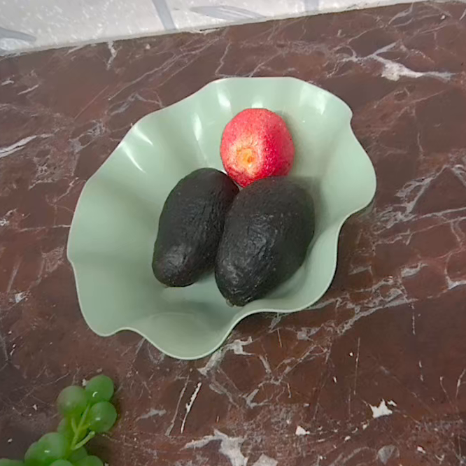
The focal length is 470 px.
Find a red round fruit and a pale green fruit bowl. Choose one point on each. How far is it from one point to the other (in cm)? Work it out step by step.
Red round fruit: pixel (255, 146), depth ≈ 34.5 cm
Pale green fruit bowl: pixel (115, 222), depth ≈ 37.7 cm
Offset across the image ≈ 12.4 cm
Depth offset = 37.7 − 34.5 = 3.2 cm
Distance = √(offset across the image² + depth offset²) = √(12.4² + 3.2²) = 12.8 cm
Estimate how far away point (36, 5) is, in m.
0.686
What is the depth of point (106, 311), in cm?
31.7
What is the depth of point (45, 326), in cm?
40.0
